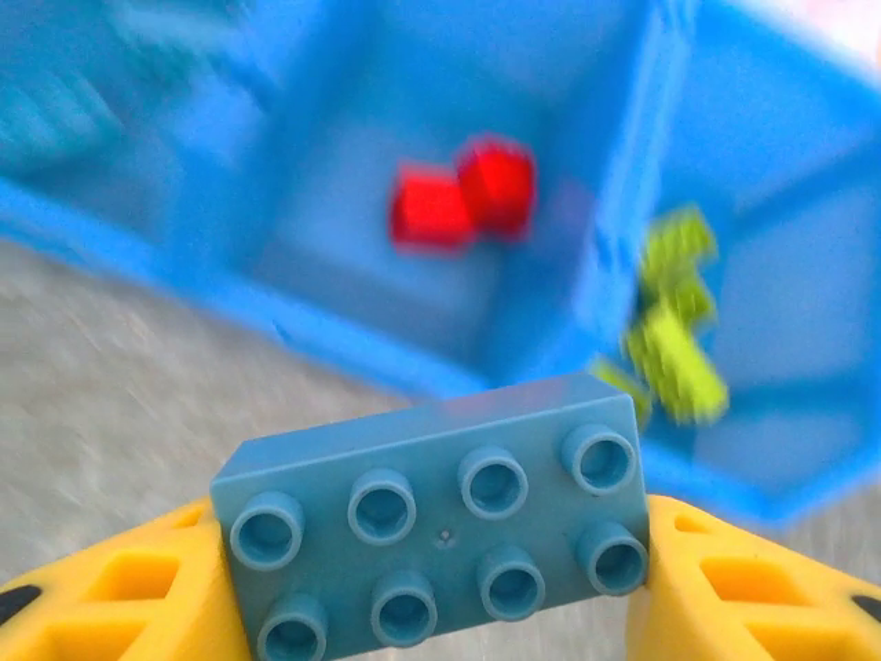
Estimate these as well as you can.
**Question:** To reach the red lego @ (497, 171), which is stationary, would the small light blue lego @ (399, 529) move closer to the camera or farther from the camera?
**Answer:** farther

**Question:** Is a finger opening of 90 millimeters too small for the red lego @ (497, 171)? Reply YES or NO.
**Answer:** NO

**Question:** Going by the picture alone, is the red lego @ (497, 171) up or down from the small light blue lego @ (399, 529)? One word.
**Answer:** up

